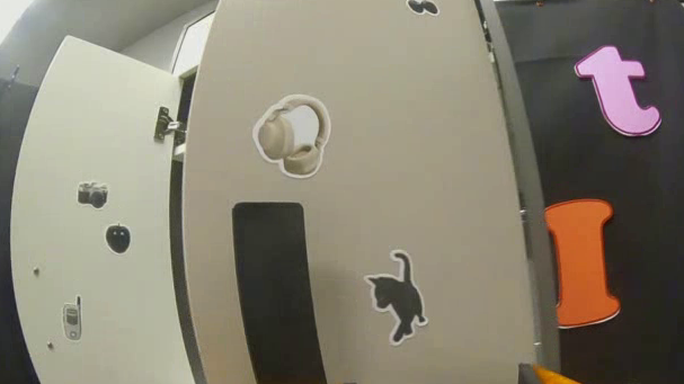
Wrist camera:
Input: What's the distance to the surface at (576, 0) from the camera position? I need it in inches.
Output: 28.5 in
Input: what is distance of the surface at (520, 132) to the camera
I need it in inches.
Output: 11.0 in
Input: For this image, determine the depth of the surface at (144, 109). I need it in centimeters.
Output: 49.4 cm
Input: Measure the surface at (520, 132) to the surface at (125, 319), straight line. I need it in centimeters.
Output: 53.1 cm
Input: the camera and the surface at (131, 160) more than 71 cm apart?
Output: no
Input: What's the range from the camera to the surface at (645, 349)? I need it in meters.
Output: 0.484 m
